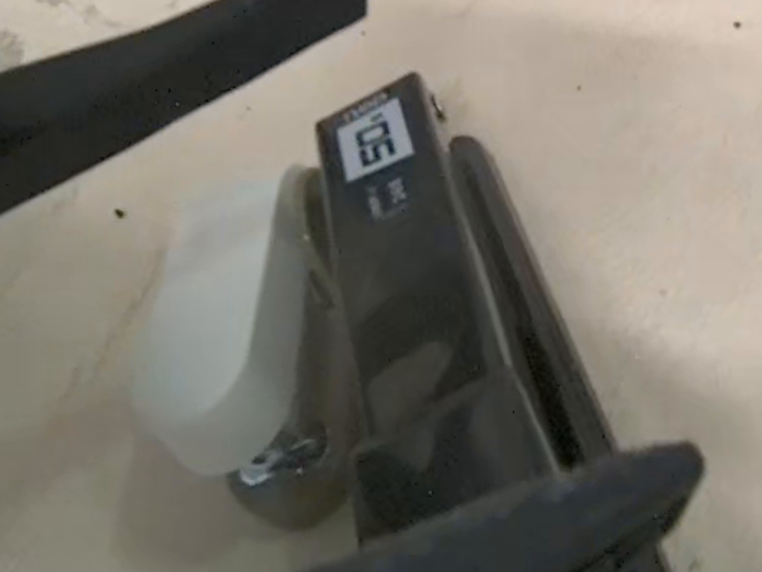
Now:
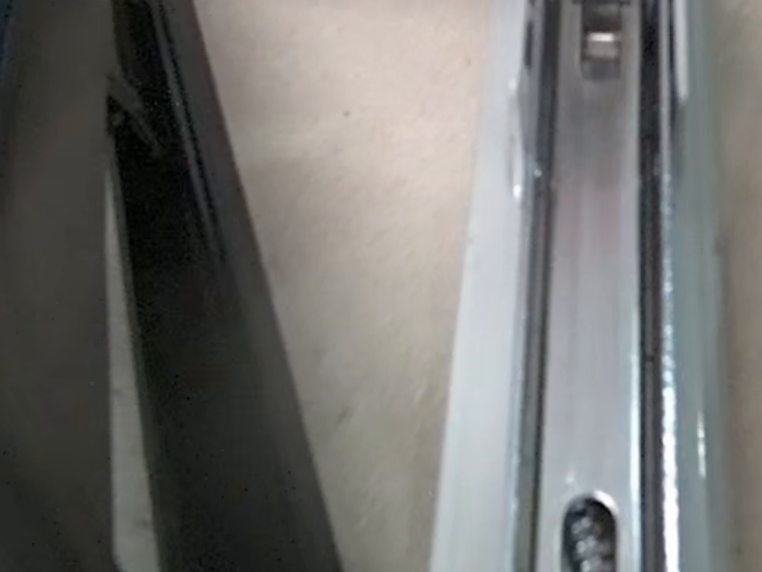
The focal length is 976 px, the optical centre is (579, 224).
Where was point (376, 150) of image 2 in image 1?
[697, 328]
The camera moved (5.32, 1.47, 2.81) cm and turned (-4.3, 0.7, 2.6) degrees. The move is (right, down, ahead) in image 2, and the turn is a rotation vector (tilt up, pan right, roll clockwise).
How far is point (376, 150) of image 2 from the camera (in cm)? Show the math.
Same point in image 1: (697, 328)
Lens distortion: small
Corrected for the turn = (697, 328) rotated by (4.3, -0.7, -2.6) degrees = (687, 249)
Shift in x = 687 - 376 = 311 px
Pixels from centre = 687 - 579 = 108 px
Depth = (focal length * move right - pixels from centre * move ahead) / shift = (976 * 5.32 - 108 * 2.81) / 311 = (5192.32 - 303.48) / 311 = 4888.84 / 311 = 15.7 cm
